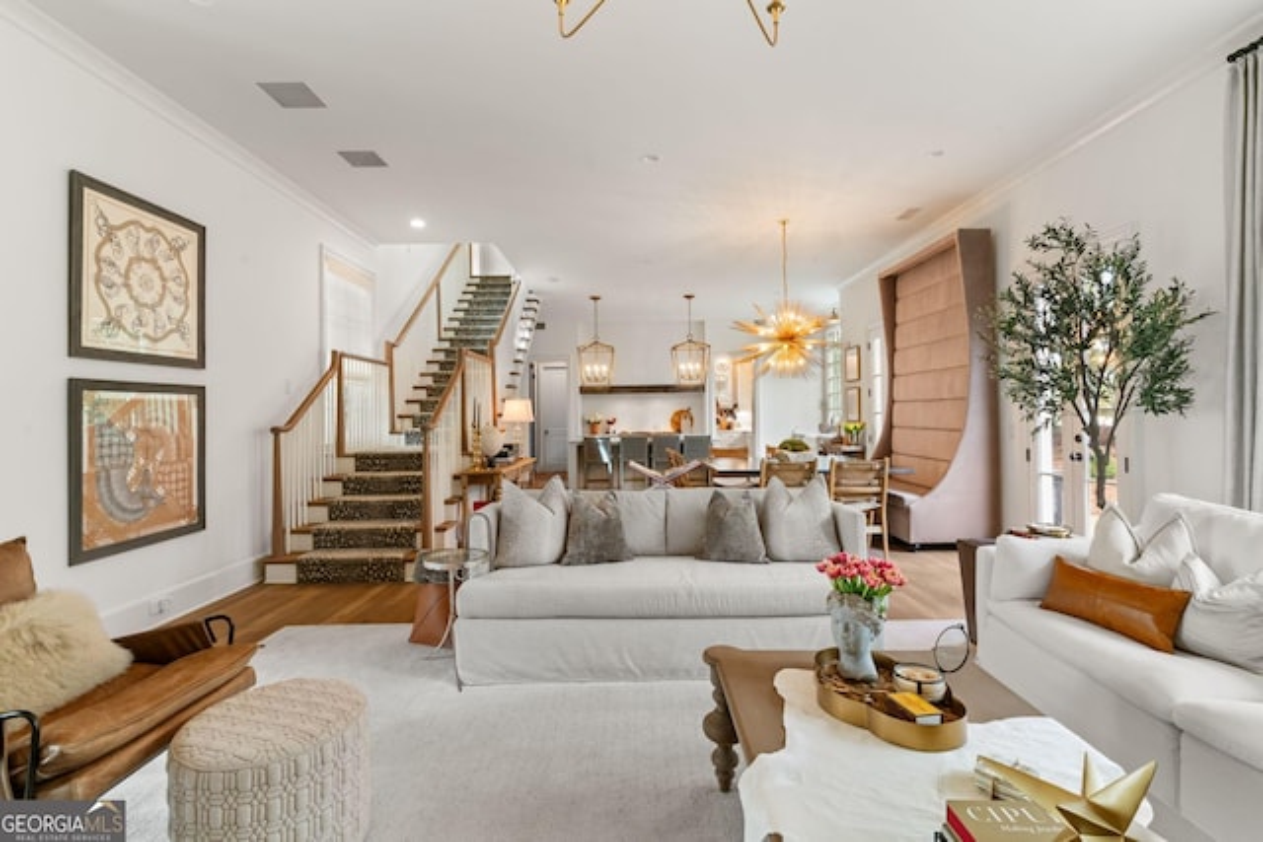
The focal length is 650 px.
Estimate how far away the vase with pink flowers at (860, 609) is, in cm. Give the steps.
Edge pixels: (844, 551), (871, 682)
Physical size ≈ 40.2 cm
Size in the image = √((871 - 844)² + (682 - 551)²) = 134 px
Depth = focal length · physical size / size in the image = 650 · 40.2 / 134 = 195.0 cm
